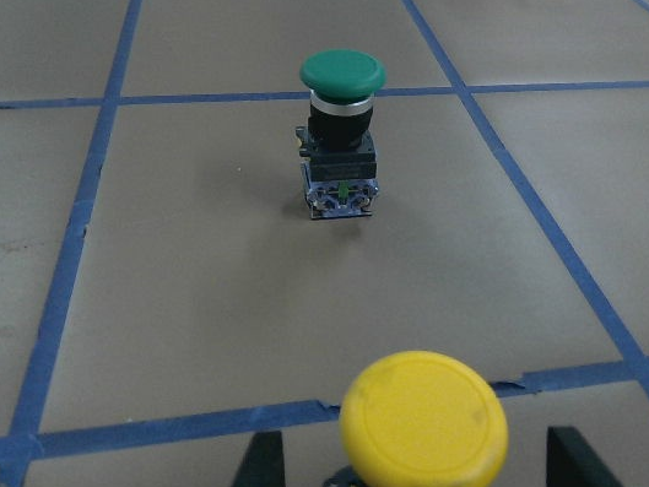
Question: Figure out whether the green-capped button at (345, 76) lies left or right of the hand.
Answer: Left.

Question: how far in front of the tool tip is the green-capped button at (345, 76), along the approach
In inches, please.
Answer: 4.0 in.

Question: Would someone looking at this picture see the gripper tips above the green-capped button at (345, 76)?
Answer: No.

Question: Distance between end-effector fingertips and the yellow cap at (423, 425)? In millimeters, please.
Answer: 37 mm.

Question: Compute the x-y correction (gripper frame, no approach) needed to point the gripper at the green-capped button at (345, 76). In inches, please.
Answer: Left 0.9 in, then up 4.9 in.

